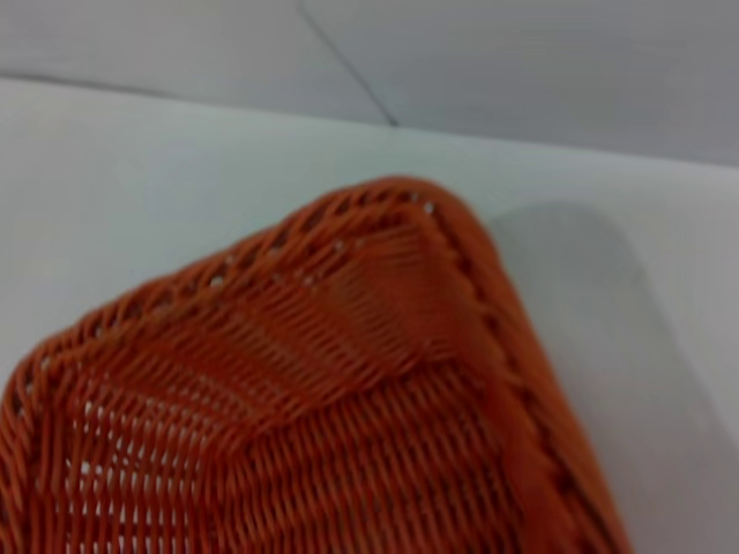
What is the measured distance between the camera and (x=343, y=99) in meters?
0.346

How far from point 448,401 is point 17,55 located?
40.7cm

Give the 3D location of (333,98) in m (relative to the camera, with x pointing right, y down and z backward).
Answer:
(-0.022, -0.090, -0.350)

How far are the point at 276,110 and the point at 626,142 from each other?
0.196 m

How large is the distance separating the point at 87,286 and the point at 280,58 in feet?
0.633

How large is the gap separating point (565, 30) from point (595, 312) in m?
0.108

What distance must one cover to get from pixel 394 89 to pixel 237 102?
129mm

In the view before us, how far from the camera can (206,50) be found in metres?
0.356

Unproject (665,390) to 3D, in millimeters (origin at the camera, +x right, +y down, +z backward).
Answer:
(105, 41, -256)

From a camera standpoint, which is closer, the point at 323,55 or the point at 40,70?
the point at 323,55

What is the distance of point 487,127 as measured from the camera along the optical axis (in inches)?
12.45

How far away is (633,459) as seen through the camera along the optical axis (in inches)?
9.94

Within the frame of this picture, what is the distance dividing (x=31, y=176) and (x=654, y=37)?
16.90 inches

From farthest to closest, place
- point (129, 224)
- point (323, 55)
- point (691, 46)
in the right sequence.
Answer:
point (129, 224)
point (323, 55)
point (691, 46)

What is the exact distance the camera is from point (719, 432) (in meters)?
0.244

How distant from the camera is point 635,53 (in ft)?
0.748

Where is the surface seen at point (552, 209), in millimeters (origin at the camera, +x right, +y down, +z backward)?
(75, -30, -301)

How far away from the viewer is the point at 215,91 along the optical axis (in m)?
0.407

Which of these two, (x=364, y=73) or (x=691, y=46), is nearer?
(x=691, y=46)

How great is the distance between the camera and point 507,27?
240mm

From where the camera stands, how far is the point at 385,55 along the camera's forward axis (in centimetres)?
29.0

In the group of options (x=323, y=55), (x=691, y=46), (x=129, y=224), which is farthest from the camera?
(x=129, y=224)
